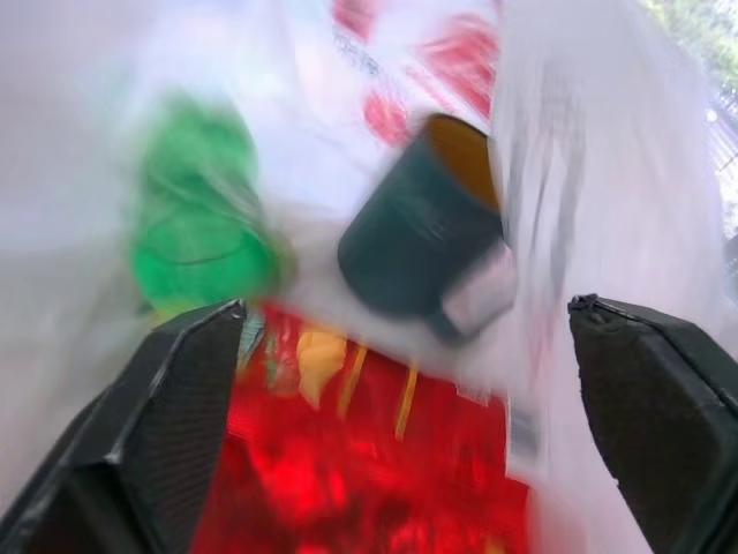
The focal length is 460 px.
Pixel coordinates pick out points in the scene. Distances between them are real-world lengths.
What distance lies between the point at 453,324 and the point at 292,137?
13.7 cm

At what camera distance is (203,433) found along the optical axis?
0.077m

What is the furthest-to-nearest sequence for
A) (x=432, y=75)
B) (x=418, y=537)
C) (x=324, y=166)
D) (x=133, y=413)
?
(x=432, y=75) → (x=324, y=166) → (x=418, y=537) → (x=133, y=413)

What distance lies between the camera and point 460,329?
19.8 centimetres

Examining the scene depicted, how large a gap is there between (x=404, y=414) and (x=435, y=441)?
14 mm

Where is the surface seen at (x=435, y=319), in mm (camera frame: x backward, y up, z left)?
(-199, -18, -32)

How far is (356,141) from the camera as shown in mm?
264

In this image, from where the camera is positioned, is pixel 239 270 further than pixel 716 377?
Yes

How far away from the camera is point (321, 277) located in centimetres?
20.1

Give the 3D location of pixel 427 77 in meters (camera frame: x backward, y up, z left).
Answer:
(-0.333, 0.147, -0.047)

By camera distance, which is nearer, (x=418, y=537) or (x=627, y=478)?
(x=627, y=478)

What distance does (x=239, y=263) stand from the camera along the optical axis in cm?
17.6

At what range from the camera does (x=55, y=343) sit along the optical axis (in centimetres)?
15.1

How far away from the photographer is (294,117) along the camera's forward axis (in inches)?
10.39

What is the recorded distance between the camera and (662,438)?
0.068 m

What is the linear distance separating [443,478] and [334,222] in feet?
0.408

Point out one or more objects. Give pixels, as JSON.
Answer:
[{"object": "dark mug", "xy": [422, 242]}, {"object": "green bottle", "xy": [197, 238]}]

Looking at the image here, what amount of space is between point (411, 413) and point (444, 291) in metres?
0.054
